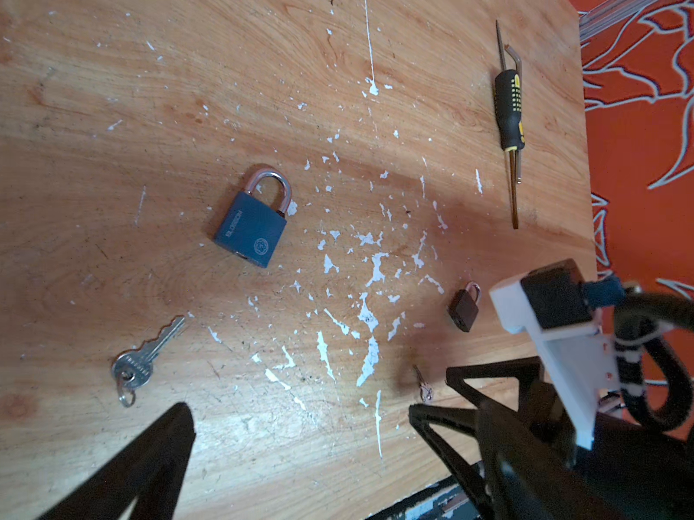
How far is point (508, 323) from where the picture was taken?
0.194 m.
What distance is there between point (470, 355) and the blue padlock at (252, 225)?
0.272 m.
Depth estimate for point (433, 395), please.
0.294 m.
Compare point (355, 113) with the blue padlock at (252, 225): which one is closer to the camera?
The blue padlock at (252, 225).
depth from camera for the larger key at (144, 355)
0.160 m.
